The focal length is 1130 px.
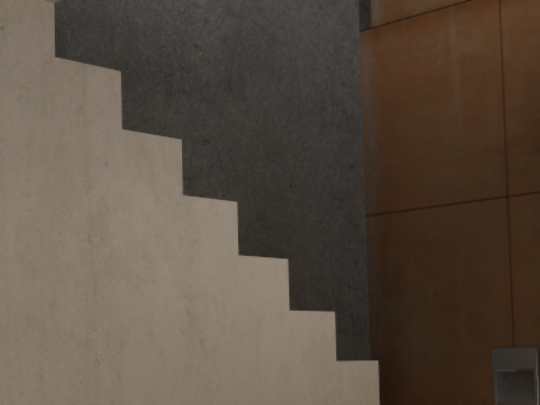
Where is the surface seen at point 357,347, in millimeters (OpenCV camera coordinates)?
(423, 702, 5474)

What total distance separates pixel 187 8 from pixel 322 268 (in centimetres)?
137

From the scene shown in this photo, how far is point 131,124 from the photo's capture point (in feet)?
15.0

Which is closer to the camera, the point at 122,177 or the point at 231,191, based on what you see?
the point at 122,177

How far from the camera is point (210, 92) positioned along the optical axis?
4924 mm

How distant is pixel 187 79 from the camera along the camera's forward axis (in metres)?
4.83

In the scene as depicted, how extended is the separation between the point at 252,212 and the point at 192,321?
1.50m

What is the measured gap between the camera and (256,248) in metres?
5.02

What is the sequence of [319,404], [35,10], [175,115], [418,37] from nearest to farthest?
1. [35,10]
2. [319,404]
3. [175,115]
4. [418,37]

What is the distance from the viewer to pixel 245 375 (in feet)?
12.2

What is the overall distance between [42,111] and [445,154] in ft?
8.46

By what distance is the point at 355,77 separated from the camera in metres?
5.71

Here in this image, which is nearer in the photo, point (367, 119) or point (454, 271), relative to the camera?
point (454, 271)

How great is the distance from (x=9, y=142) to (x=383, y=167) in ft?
9.07

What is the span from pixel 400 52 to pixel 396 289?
115 cm

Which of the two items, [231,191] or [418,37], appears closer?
[231,191]

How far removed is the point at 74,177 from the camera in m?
3.30

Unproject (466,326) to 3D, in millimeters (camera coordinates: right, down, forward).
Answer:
(898, 569, 5189)

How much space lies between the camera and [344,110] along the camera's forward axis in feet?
18.4

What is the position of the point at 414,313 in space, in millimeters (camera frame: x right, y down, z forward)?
(686, 531, 5388)

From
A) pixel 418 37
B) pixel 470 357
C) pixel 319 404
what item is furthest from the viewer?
pixel 418 37

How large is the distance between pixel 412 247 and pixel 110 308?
7.86 ft

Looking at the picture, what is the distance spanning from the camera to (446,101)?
5382 millimetres
